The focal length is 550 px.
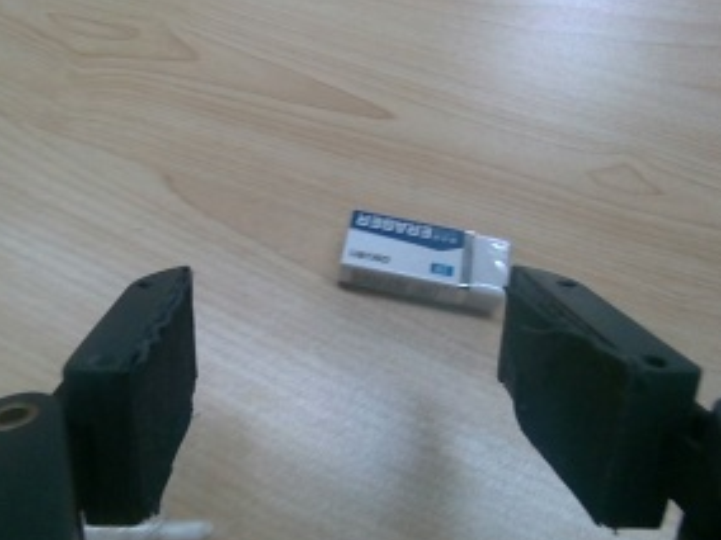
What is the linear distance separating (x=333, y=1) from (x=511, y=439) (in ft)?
0.536

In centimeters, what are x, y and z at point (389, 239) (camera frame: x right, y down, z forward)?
(0.7, -0.8, 14.6)

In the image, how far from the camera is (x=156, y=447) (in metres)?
0.072

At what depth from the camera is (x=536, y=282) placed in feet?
0.302

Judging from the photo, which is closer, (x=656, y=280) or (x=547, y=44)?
(x=656, y=280)

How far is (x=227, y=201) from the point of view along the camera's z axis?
16.1 centimetres

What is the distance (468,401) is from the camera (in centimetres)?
14.1

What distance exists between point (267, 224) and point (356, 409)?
59mm

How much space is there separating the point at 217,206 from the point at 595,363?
0.380 feet

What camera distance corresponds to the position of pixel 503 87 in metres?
0.191

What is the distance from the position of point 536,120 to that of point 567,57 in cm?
3.3

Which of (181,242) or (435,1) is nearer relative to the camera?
(181,242)

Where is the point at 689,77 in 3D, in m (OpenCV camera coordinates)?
(0.110, -0.065, 0.199)

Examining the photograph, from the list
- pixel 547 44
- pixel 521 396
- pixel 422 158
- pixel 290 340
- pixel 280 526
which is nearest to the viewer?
pixel 521 396

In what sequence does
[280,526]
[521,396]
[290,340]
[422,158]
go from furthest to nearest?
[422,158], [290,340], [280,526], [521,396]

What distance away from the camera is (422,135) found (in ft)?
0.586

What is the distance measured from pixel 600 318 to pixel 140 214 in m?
0.126

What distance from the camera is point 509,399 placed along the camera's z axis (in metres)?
0.142

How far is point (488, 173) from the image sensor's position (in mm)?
174

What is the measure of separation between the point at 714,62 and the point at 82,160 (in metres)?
0.215

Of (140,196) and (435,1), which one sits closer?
(140,196)

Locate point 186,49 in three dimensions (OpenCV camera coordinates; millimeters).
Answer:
(-61, -78, 189)

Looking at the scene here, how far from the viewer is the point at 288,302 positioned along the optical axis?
14.8 cm
